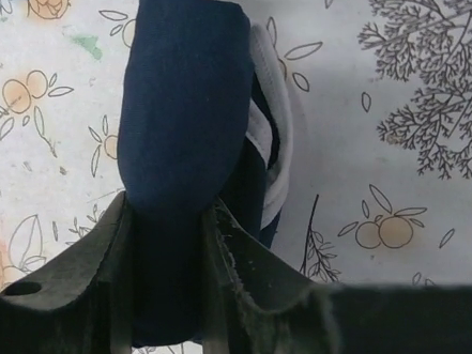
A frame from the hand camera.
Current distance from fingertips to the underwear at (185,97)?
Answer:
Approx. 44 millimetres.
